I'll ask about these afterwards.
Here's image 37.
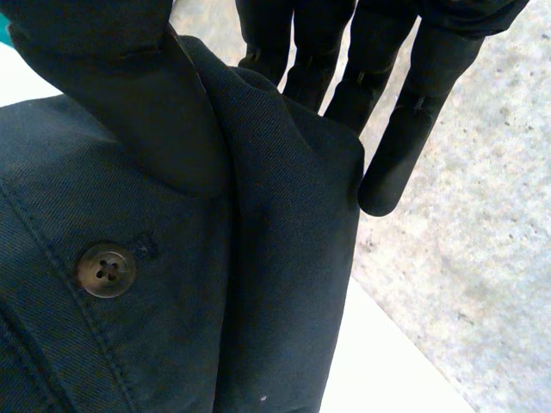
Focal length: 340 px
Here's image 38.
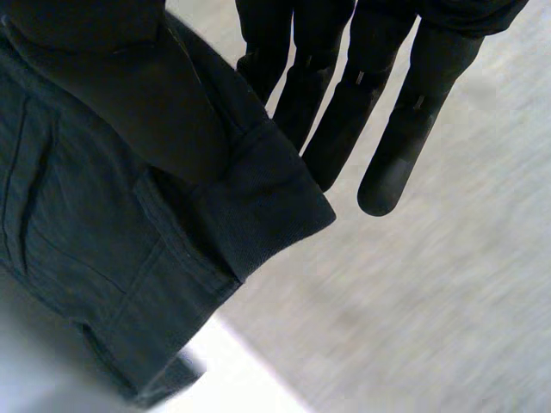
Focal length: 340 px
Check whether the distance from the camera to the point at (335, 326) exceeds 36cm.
Yep.
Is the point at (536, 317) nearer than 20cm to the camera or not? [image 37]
Nope.
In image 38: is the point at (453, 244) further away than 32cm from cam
Yep.
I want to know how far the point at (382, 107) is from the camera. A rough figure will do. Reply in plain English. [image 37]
62cm.
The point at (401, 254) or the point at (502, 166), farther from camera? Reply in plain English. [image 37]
The more distant is the point at (401, 254).
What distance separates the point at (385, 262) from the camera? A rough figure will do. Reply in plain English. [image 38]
I'd estimate 53cm.
